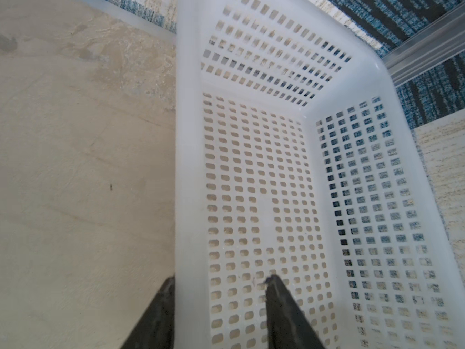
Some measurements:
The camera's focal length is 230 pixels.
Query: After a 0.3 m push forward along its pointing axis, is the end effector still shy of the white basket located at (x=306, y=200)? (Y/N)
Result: N
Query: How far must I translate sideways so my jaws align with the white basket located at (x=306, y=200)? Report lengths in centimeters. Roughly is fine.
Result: right by 9 cm
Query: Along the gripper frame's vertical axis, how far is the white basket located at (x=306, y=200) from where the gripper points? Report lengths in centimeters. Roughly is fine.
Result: down by 6 cm
